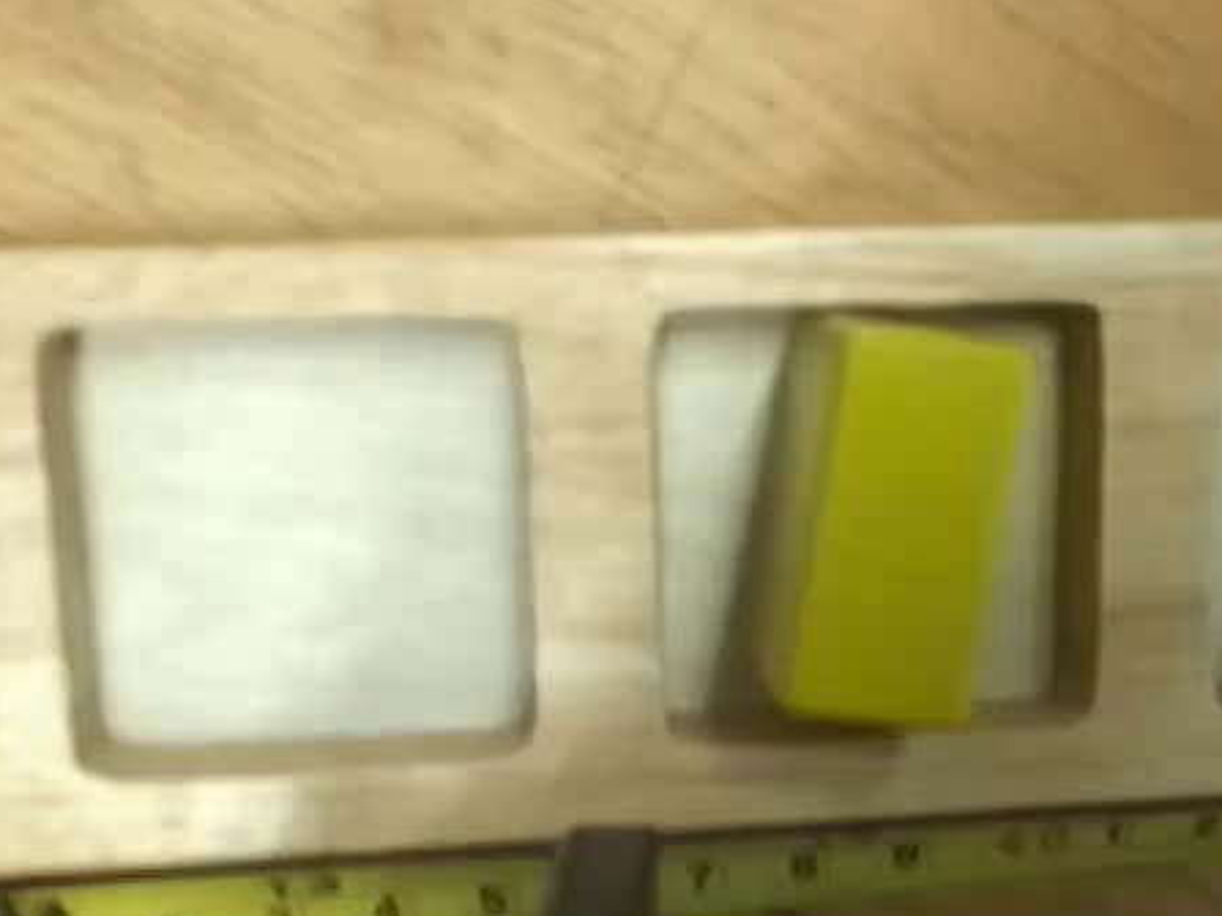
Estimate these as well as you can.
**Planning a pinch grasp on the yellow block at x=908, y=397: how wide is it? A rough figure will do.**
approximately 2 centimeters

**From end to end, how long is the yellow block at x=908, y=397? A rough figure will do.**
approximately 3 centimeters

